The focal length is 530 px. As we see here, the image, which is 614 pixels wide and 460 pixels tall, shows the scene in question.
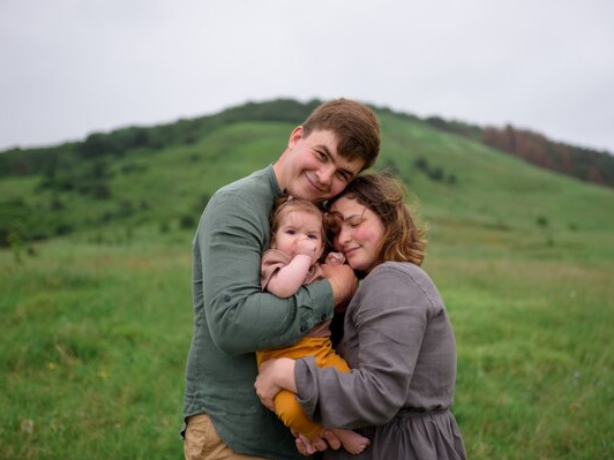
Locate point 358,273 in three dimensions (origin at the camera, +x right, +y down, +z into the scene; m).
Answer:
(0.26, 0.22, 2.64)

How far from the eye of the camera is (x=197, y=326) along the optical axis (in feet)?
8.03

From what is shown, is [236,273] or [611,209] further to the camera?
[611,209]

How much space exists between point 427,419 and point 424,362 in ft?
0.93

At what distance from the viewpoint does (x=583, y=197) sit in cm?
5105

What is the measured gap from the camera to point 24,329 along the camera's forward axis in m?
7.08

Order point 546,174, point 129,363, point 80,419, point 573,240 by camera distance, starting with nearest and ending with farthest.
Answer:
point 80,419 < point 129,363 < point 573,240 < point 546,174

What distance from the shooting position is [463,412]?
5099 millimetres

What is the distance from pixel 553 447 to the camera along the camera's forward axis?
181 inches

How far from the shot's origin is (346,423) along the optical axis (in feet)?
6.81

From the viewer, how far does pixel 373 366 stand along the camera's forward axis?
2.06 metres

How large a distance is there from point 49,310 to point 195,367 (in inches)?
257

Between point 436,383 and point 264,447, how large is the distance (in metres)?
0.81

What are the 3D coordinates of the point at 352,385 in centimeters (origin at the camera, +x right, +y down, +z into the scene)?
(18, 61, 206)

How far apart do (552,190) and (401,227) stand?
59241 mm

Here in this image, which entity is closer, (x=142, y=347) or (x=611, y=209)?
(x=142, y=347)

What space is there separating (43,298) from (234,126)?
2508 inches

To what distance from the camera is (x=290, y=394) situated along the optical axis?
2.11 m

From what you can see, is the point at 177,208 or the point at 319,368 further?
the point at 177,208

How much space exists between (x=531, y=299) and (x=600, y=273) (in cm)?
637

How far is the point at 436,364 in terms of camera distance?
89.7 inches

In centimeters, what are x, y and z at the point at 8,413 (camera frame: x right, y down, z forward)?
(-266, 164, 477)

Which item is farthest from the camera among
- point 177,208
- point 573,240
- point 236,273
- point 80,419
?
point 177,208
